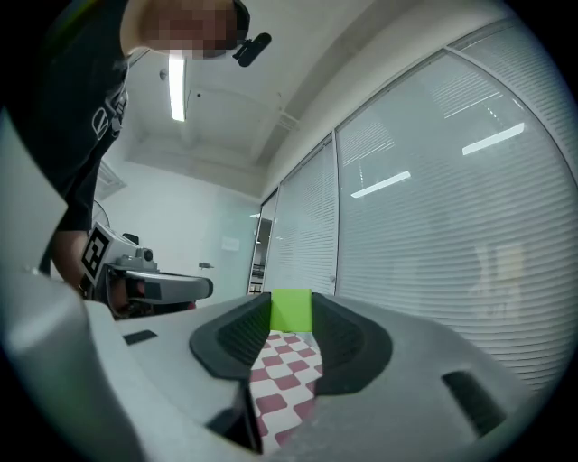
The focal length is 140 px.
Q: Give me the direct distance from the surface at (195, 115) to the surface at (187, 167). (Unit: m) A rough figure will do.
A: approximately 1.1 metres
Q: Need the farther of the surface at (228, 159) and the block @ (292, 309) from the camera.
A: the surface at (228, 159)
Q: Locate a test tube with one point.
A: There isn't a test tube in this view.
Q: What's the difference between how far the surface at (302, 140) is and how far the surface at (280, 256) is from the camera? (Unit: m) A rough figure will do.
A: approximately 0.3 metres
